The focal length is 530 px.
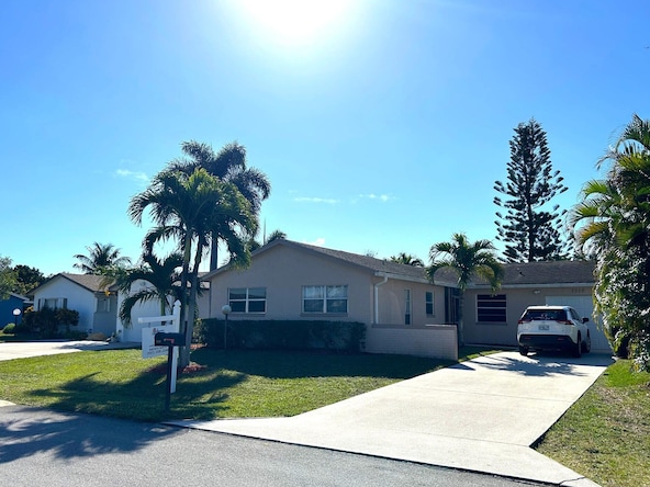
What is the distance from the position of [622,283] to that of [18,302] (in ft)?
135

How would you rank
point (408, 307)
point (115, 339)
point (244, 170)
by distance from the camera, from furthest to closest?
point (244, 170) → point (115, 339) → point (408, 307)

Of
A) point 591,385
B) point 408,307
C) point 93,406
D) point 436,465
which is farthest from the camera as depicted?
point 408,307

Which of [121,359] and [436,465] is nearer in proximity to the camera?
[436,465]

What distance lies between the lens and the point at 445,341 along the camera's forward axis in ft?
52.4

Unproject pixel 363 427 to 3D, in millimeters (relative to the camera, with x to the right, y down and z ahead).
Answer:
(569, 2688, 7646)

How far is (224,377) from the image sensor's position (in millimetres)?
12694

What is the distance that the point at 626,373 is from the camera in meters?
12.7

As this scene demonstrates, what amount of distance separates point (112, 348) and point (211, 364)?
8.50m

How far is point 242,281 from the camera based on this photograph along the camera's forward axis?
20889 millimetres

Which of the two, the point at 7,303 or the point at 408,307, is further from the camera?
the point at 7,303

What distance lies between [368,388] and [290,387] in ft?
5.46

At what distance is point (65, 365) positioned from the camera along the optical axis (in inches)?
617

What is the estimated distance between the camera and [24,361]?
16.9 metres

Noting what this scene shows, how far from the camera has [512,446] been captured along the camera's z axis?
21.5ft

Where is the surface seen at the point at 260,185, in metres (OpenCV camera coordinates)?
(-4.39, -3.93, 35.96)

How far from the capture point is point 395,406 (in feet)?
30.3

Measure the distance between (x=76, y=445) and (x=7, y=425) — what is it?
2074 millimetres

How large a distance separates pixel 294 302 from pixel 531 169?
29576 millimetres

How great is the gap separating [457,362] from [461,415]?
7.25m

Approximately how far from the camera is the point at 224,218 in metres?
14.8

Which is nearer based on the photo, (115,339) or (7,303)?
(115,339)

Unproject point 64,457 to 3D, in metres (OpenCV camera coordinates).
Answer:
(-3.01, 2.48, 6.03)
